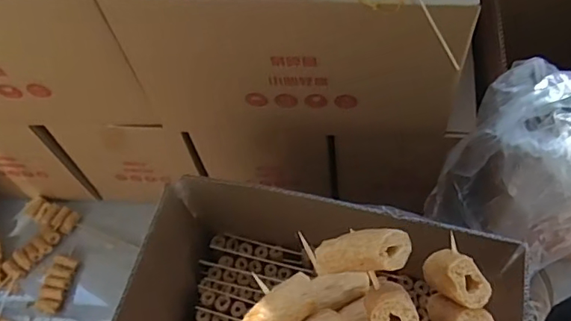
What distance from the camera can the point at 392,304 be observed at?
0.203m

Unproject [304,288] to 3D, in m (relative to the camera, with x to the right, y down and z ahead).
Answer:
(0.010, 0.059, 0.238)

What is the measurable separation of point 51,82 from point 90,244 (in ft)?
1.120

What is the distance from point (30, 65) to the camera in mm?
636

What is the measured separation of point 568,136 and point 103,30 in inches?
19.79

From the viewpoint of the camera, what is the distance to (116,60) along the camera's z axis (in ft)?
2.010

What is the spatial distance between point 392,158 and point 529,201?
231mm

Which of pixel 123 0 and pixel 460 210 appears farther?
pixel 460 210

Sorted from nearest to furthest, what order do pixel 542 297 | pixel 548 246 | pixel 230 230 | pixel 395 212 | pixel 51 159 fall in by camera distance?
pixel 395 212 → pixel 548 246 → pixel 230 230 → pixel 542 297 → pixel 51 159

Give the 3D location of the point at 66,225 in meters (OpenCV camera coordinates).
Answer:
(-0.363, 0.111, 0.918)

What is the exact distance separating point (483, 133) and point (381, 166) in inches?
9.23

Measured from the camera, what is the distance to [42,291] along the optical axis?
0.856 meters

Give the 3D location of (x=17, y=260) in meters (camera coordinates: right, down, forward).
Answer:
(-0.425, 0.163, 0.886)

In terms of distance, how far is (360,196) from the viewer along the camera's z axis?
81.9 cm

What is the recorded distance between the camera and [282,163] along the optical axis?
78.6cm

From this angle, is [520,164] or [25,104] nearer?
[520,164]

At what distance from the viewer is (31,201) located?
3.118 feet

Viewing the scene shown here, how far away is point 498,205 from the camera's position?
2.013 feet

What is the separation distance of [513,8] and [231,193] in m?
0.610

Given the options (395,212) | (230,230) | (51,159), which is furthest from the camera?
(51,159)

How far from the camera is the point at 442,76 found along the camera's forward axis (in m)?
0.562

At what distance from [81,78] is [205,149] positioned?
0.194 meters
